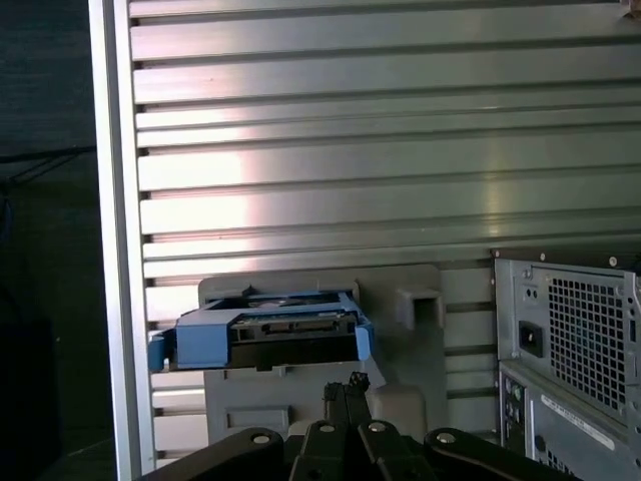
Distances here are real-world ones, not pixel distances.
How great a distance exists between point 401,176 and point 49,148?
1232 millimetres

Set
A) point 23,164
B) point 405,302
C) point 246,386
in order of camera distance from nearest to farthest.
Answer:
point 405,302 → point 246,386 → point 23,164

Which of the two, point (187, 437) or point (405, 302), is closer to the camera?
point (405, 302)

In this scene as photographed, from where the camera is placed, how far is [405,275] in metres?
0.356

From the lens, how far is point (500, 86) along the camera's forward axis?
0.361 meters

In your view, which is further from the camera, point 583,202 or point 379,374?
point 583,202

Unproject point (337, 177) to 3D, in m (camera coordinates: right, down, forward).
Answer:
(0.015, -0.061, 0.361)

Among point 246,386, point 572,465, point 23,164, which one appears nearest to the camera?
point 572,465

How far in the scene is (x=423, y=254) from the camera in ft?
1.187

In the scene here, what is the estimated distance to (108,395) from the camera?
1.170 meters

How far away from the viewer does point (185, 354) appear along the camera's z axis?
20.2 centimetres

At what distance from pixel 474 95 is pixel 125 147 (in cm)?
32.2

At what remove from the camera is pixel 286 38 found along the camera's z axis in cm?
35.8

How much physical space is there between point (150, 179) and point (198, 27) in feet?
0.477

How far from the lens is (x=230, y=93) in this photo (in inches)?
14.12

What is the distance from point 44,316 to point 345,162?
3.937ft

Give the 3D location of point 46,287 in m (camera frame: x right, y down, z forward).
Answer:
(-0.815, 0.125, 1.166)

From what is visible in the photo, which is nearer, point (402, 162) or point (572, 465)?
point (572, 465)

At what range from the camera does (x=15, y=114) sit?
1182 millimetres

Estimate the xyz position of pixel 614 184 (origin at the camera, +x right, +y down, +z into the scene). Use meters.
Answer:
(0.273, -0.056, 0.363)

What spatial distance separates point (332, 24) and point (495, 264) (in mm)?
262

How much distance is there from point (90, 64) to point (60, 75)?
97mm

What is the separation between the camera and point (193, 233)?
1.182 ft
